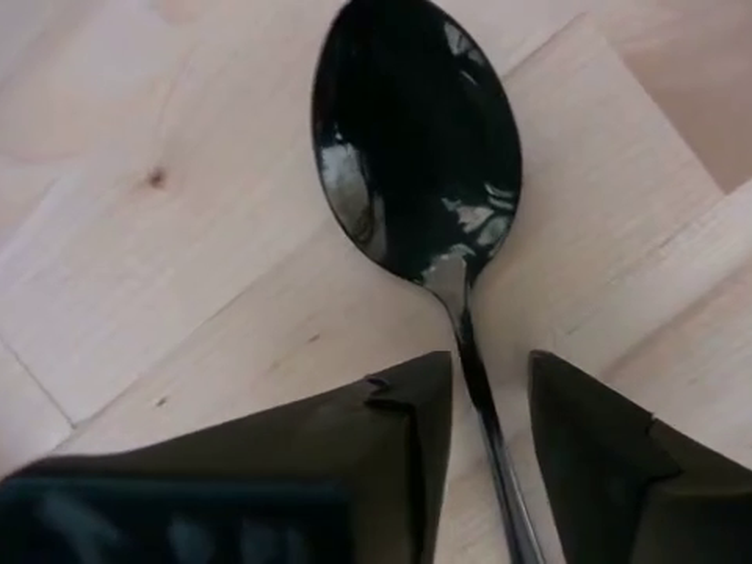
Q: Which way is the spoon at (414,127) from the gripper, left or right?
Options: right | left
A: left
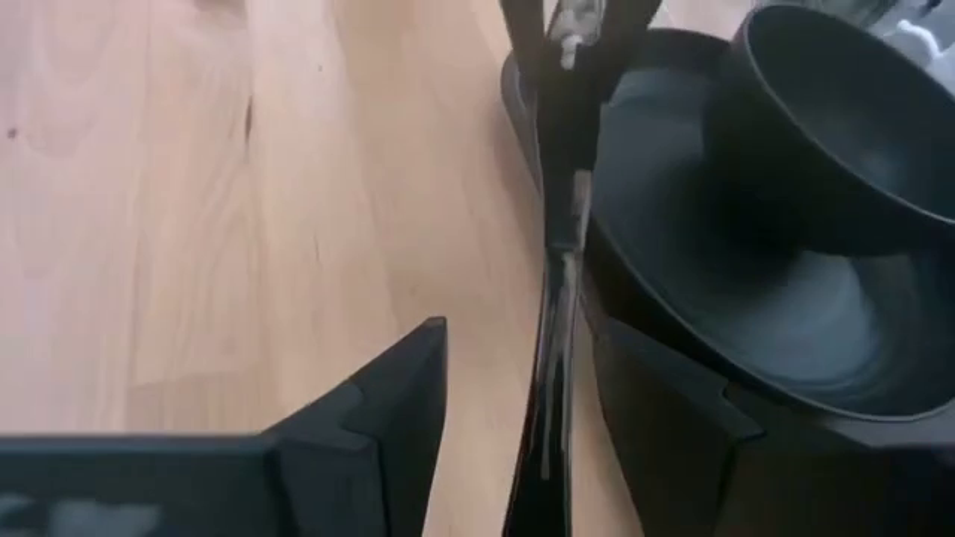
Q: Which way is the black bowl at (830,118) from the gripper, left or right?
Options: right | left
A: right
